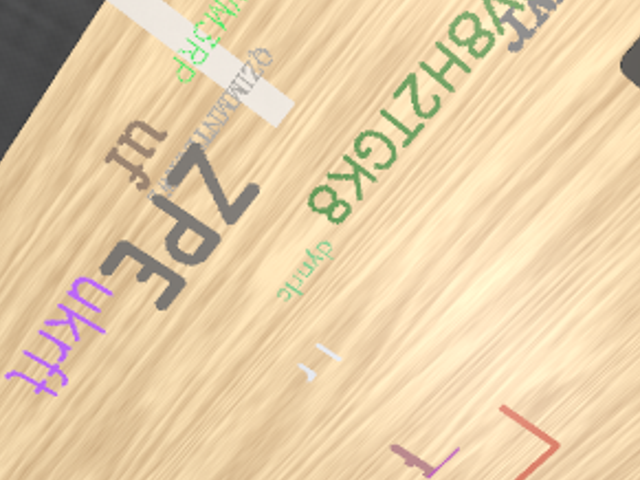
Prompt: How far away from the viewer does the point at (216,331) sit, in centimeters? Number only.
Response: 19.9

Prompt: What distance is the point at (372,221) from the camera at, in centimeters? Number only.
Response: 18.2

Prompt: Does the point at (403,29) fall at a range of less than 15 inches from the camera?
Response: yes

